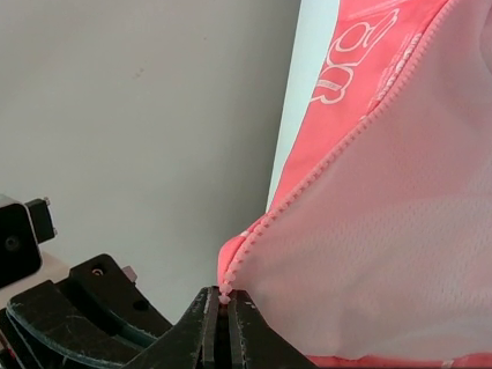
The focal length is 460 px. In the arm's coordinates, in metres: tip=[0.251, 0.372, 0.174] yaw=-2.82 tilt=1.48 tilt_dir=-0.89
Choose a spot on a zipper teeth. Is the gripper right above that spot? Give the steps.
Zipper teeth: pixel (225, 286)
Spot straight below the gripper: (365, 306)
Error right in the image ≈ 0.011 m (measured parallel to the ground, though from here the point appears left of the landing spot)
Error up in the image ≈ 0.002 m
Image right, in the arm's axes = (cos(yaw), sin(yaw)) = (cos(-2.82), sin(-2.82)) = (-0.949, -0.316)
Image up, in the arm's axes = (-sin(yaw), cos(yaw)) = (0.316, -0.949)
Move = error right × image right + error up × image up = 0.011 × (-0.949, -0.316) + 0.002 × (0.316, -0.949) = (-0.010, -0.005) m
New position = tip + move = (0.251, 0.372) + (-0.010, -0.005) = (0.241, 0.367) m
Length of the move = √((-0.010)² + (-0.005)²) = 0.011 m
Lined up (within 0.02 m)? 0.011 < 0.02, so yes
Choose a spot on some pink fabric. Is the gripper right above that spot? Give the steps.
Pink fabric: pixel (426, 234)
Spot straight below the gripper: (365, 306)
Error right in the image ≈ 0.011 m
Error up in the image ≈ 0.025 m
Image right, in the arm's axes = (cos(yaw), sin(yaw)) = (cos(-2.82), sin(-2.82)) = (-0.949, -0.316)
Image up, in the arm's axes = (-sin(yaw), cos(yaw)) = (0.316, -0.949)
Move = error right × image right + error up × image up = 0.011 × (-0.949, -0.316) + 0.025 × (0.316, -0.949) = (-0.003, -0.027) m
New position = tip + move = (0.251, 0.372) + (-0.003, -0.027) = (0.248, 0.345) m
Length of the move = √((-0.003)² + (-0.027)²) = 0.027 m
Lined up (within 0.02 m)? 0.027 ≥ 0.02, so no
